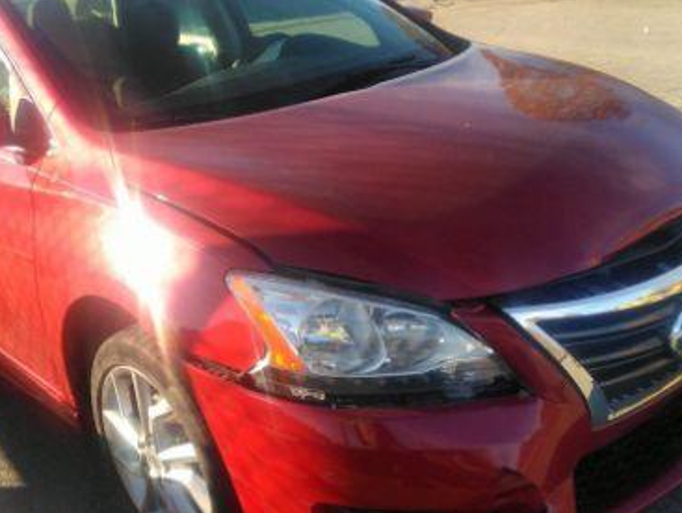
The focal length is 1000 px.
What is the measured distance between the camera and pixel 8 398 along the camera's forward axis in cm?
399

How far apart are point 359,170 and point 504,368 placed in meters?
0.66

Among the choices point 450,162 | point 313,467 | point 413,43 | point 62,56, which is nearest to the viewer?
point 313,467

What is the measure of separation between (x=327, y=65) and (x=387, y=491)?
1683 mm

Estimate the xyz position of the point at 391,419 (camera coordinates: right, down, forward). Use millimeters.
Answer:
(106, 348, 2164)

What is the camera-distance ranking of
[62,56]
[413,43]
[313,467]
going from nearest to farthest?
1. [313,467]
2. [62,56]
3. [413,43]

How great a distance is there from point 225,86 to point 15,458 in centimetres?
153

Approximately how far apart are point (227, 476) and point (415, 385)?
1.83 ft

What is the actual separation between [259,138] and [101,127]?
0.47 m

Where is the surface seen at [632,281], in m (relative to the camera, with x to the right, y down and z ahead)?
(0.68, 0.06, 2.38)

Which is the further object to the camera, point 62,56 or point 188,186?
point 62,56

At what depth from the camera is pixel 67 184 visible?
9.17 ft

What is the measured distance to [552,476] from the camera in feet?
7.39

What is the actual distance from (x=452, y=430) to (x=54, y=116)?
1522mm

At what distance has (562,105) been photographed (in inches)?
120

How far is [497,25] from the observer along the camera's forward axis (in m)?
13.6

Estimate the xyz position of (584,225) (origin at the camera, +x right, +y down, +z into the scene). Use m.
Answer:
(0.57, -0.07, 2.38)

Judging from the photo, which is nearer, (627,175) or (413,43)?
(627,175)

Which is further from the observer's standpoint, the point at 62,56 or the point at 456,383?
the point at 62,56

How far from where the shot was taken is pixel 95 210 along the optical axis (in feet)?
8.78

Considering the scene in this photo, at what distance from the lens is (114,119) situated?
2922 mm

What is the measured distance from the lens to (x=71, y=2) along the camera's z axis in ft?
11.0

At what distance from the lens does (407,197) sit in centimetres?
242
